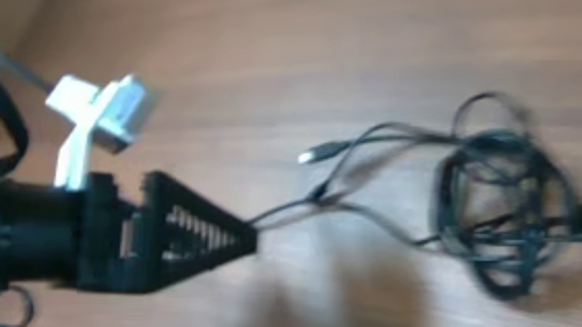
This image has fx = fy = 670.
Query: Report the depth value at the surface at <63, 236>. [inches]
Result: 15.4 inches.
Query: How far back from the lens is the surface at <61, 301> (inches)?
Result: 26.8 inches.
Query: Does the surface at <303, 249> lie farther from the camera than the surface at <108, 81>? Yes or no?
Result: No.
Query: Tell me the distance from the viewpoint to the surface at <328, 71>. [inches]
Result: 23.6 inches.
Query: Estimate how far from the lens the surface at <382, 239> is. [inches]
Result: 19.0 inches.
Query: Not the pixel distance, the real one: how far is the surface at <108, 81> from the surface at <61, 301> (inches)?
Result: 10.5 inches.
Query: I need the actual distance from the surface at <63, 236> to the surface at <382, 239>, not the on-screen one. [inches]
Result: 8.2 inches.
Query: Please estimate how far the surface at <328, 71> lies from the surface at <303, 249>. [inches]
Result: 6.6 inches.
